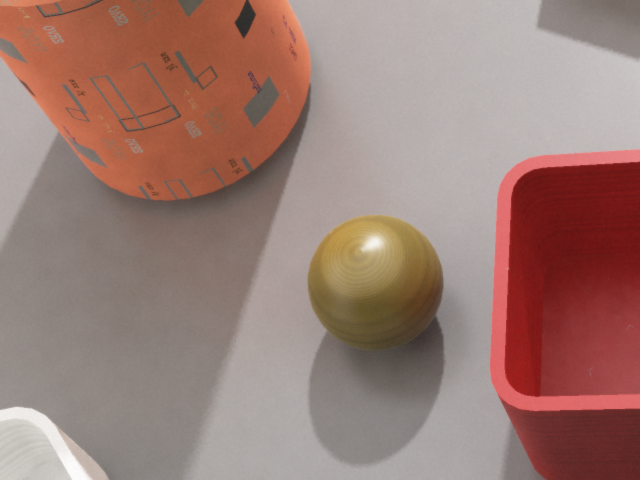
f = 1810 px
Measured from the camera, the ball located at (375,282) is 20.1 inches away.
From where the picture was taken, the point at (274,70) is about 21.9 inches away.
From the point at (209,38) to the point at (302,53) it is 2.5 inches.
